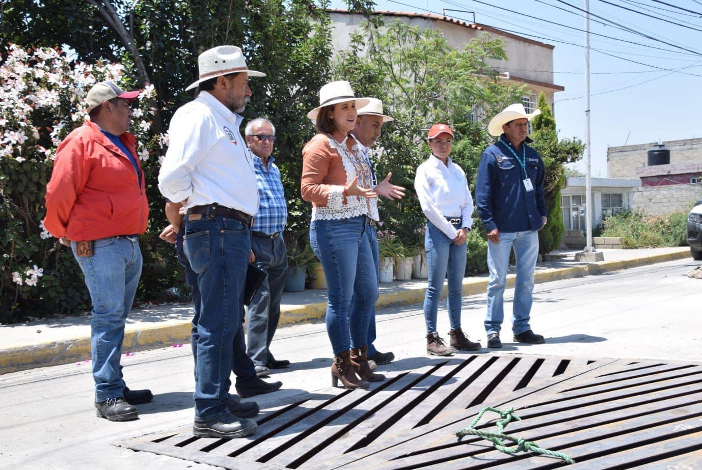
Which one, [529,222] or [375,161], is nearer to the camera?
[529,222]

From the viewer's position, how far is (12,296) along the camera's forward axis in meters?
8.09

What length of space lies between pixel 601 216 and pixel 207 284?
78.3 ft

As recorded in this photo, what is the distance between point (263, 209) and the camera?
5.75 m

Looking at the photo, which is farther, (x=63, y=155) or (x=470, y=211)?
(x=470, y=211)

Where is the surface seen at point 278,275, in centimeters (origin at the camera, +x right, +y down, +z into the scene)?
(-61, 34, 595)

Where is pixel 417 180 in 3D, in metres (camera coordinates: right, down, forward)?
(0.59, -0.48, 6.25)

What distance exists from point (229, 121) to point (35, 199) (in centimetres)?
498

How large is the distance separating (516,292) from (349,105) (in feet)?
8.95

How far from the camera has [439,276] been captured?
240 inches

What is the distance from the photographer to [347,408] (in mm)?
4316

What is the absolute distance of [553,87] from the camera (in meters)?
27.0

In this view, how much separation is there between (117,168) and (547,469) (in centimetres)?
312

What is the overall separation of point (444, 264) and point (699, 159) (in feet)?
134

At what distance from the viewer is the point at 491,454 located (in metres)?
3.40

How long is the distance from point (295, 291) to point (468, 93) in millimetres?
5523

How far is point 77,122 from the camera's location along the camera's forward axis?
8.30 metres

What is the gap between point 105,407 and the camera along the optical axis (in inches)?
175

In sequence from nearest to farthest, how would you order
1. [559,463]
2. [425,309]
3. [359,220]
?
[559,463] → [359,220] → [425,309]

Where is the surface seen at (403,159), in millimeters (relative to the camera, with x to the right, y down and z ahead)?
(962, -1376, 12992)

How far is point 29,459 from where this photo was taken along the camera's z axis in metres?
3.68

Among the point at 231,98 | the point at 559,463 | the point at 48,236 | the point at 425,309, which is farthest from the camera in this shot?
the point at 48,236

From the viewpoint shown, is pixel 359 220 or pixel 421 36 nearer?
pixel 359 220
